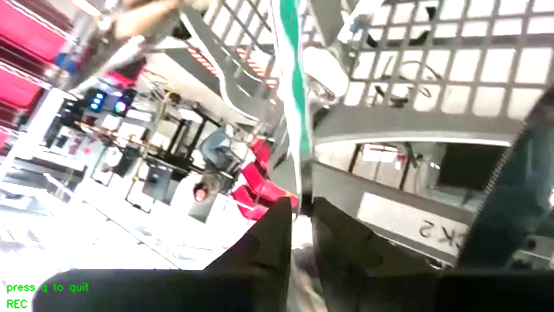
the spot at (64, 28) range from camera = 1.89 m
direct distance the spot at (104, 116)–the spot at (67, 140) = 0.66 m
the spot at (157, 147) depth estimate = 3.95 m
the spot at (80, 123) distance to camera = 4.07 m
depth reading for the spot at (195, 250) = 4.03 m
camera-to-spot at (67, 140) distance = 4.07 m
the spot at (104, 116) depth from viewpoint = 4.04 m
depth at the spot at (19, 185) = 4.07 m
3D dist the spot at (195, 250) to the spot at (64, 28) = 3.08 m
